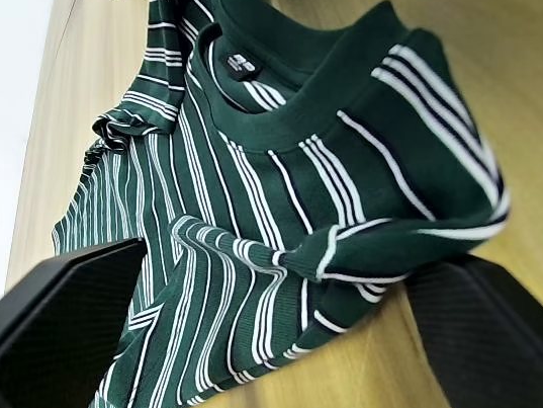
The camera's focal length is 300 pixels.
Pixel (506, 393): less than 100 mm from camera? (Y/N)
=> Y
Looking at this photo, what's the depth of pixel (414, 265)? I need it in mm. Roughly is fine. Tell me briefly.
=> Roughly 78 mm.
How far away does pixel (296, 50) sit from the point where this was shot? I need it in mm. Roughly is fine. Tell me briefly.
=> That's 145 mm.
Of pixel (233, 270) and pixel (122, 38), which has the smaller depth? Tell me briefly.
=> Closer: pixel (233, 270)
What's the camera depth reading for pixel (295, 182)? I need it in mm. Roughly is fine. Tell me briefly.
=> The camera is 137 mm from pixel (295, 182).
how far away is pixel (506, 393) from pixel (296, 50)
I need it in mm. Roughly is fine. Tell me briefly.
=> roughly 142 mm
